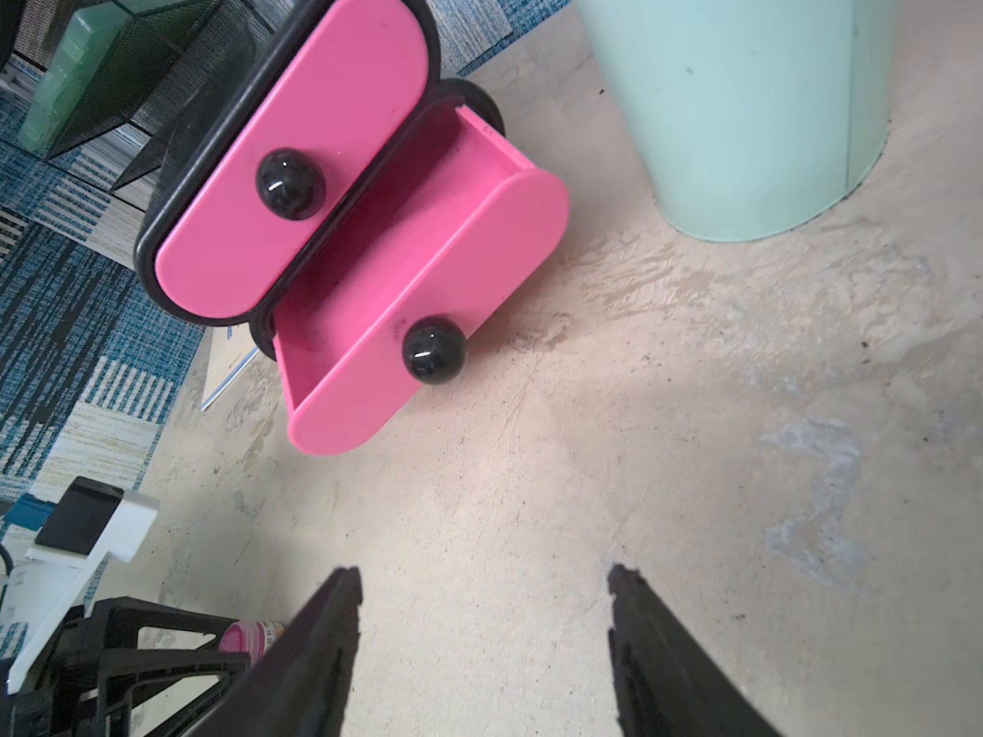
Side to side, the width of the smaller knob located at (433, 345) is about 0.028 meters.
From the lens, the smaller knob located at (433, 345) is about 0.188 meters away.
